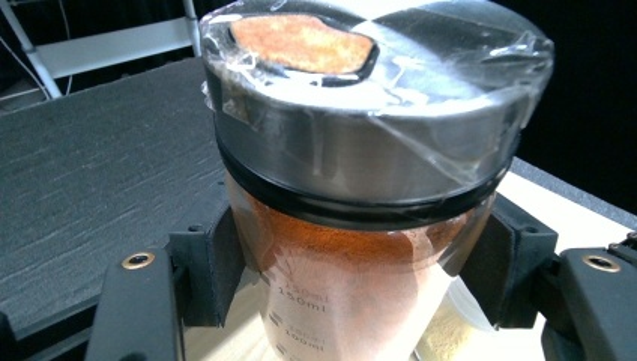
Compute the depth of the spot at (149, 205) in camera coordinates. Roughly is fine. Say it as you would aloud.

One hundred sixty-eight millimetres

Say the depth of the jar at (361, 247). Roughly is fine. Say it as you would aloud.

Fifty-nine millimetres

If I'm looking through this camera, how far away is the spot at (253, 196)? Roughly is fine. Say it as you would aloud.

Sixty-two millimetres

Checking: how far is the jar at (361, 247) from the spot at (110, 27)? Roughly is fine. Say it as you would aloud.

Two thousand two hundred forty-nine millimetres

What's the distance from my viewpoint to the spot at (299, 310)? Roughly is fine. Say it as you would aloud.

Seventy-six millimetres

